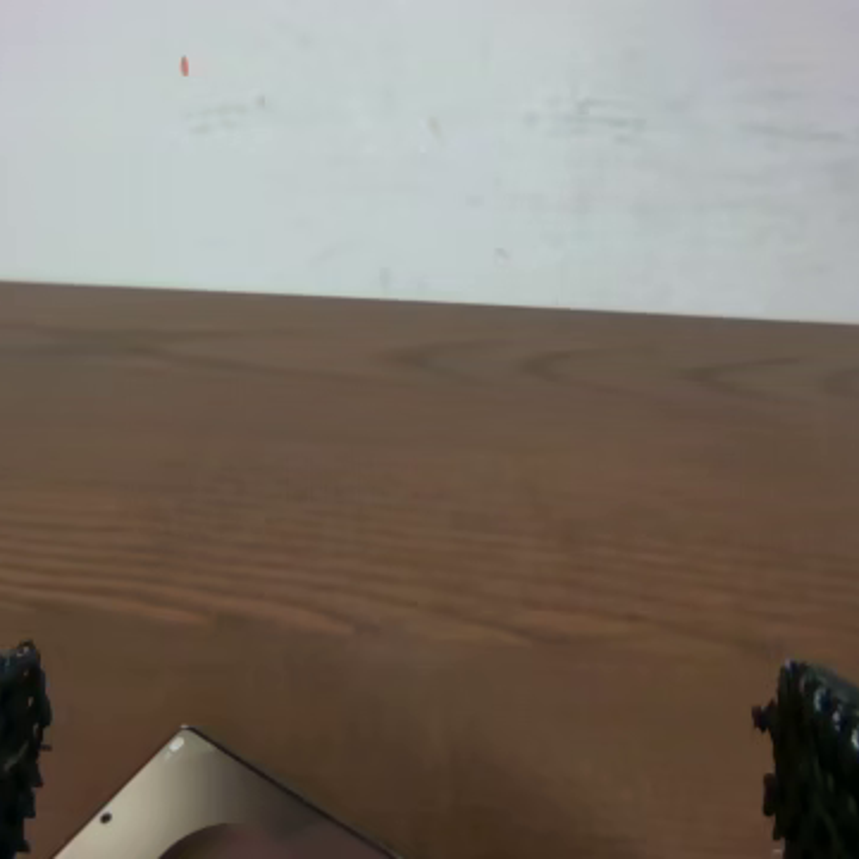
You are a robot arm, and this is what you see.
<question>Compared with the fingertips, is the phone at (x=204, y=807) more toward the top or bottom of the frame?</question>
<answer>The phone at (x=204, y=807) is nearer the bottom of the frame than the fingertips.</answer>
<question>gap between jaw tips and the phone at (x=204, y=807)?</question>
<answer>I'd put it at 0.18 m.</answer>
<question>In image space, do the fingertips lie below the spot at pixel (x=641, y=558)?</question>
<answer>Yes.</answer>
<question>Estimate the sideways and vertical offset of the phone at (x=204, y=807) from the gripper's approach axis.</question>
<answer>Shift 0.07 m left and 0.14 m down.</answer>
